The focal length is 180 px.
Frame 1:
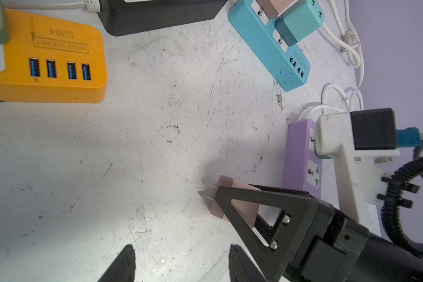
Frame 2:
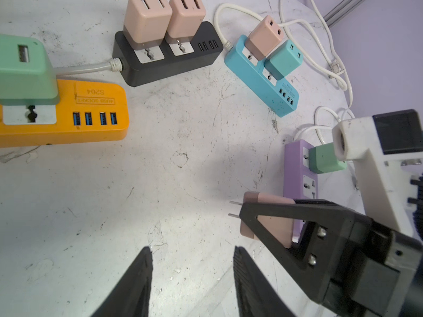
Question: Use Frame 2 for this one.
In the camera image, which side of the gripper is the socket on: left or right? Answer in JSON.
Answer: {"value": "right"}

